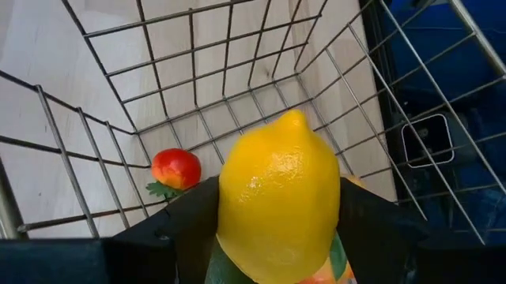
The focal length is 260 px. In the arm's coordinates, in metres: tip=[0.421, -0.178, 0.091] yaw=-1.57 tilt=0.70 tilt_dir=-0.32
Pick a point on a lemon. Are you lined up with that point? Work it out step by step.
Lemon: at (278, 196)
Where the gripper would land if lowered vertically: (278, 189)
Error right in the image ≈ -0.008 m
Error up in the image ≈ -0.005 m
Image right, in the arm's axes = (cos(yaw), sin(yaw)) = (cos(-1.57), sin(-1.57)) = (0.001, -1.000)
Image up, in the arm's axes = (-sin(yaw), cos(yaw)) = (1.000, 0.001)
Move = error right × image right + error up × image up = -0.008 × (0.001, -1.000) + (-0.005) × (1.000, 0.001) = (-0.005, 0.008) m
Goal = tip + move = (0.421, -0.178) + (-0.005, 0.008) = (0.416, -0.170) m
Length of the move = √((-0.005)² + 0.008²) = 0.009 m
Lined up (within 0.02 m)? 0.009 < 0.02, so yes
